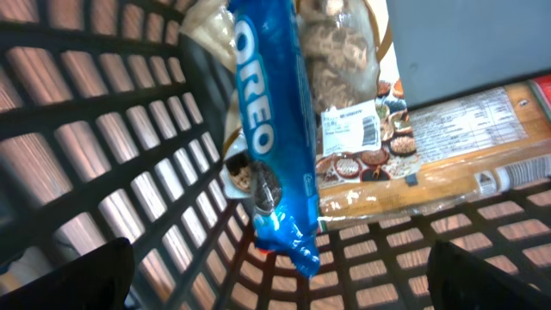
[request] Left or right: in which direction does the barcode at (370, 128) need to move to be horizontally centred, with the camera kept still?
[A] left
[B] right
[reply] A
[request] Tell me: right or left, which direction moves the gripper toward the basket at (115, 89)?
[A] right
[B] left
[reply] B
[request] gripper moves left: farther from the printed label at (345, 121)?
[A] Yes
[B] No
[reply] A
